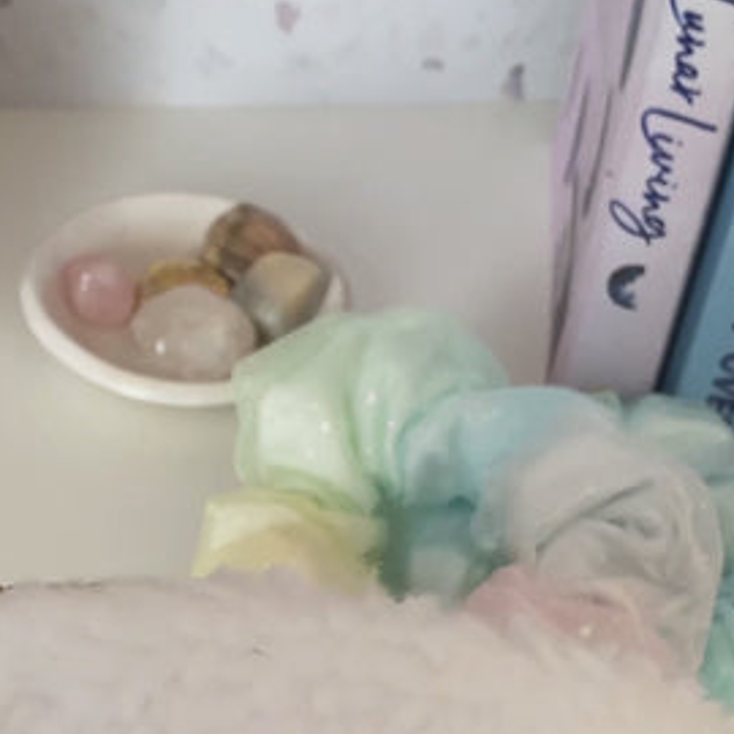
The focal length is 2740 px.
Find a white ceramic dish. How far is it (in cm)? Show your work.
Location: (140, 251)
Edge pixels: (31, 330), (294, 221)
Span in the image = √((294 - 31)² + (330 - 221)²) = 285 px
True span ≈ 6.0 cm
Depth = focal length × true span / span in the image = 2740 × 6.0 / 285 = 57.7 cm
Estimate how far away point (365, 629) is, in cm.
37.0
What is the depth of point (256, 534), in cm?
48.9
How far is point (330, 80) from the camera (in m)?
0.63
